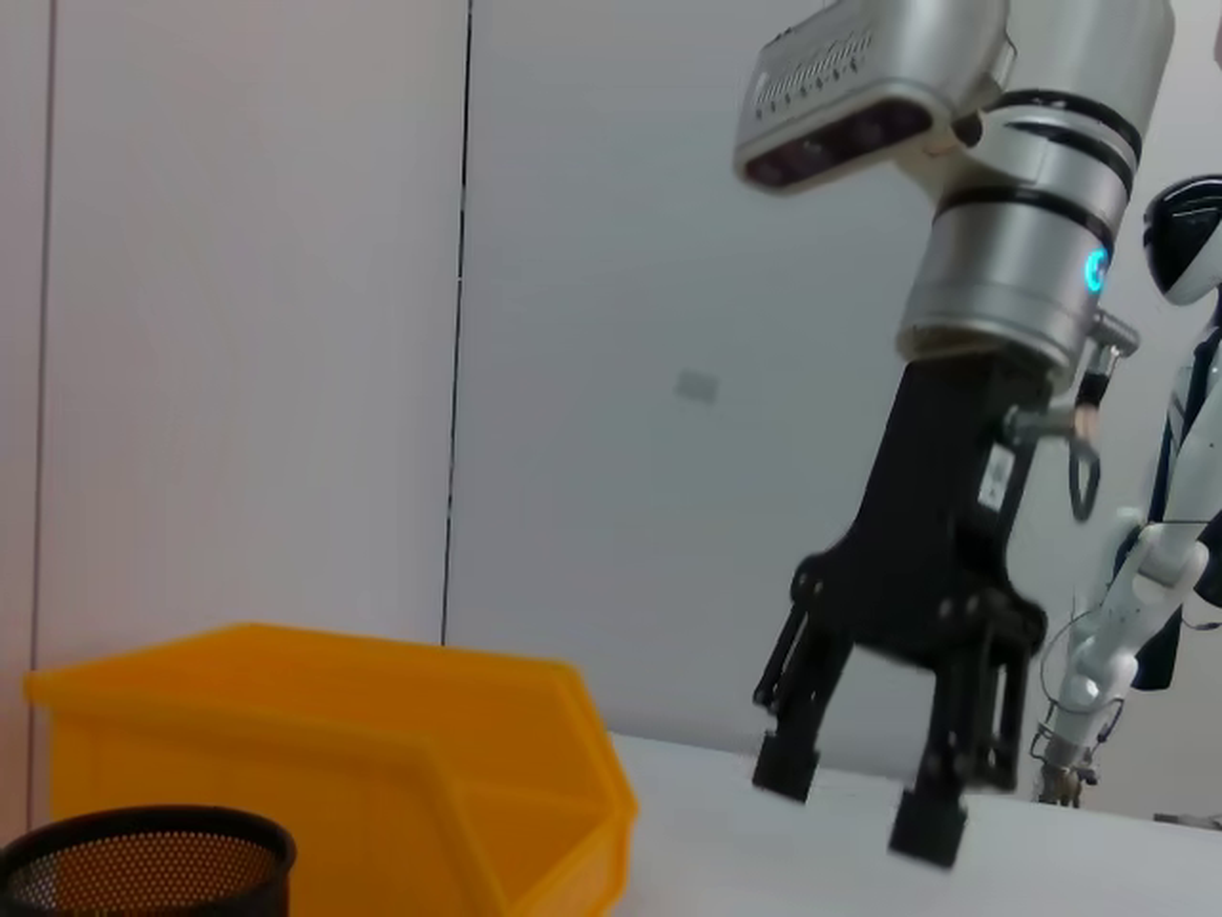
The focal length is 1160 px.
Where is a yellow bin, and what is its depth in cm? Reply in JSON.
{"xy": [327, 767], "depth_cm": 41.4}
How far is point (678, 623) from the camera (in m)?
0.848
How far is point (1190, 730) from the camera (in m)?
2.254
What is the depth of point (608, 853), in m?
0.488
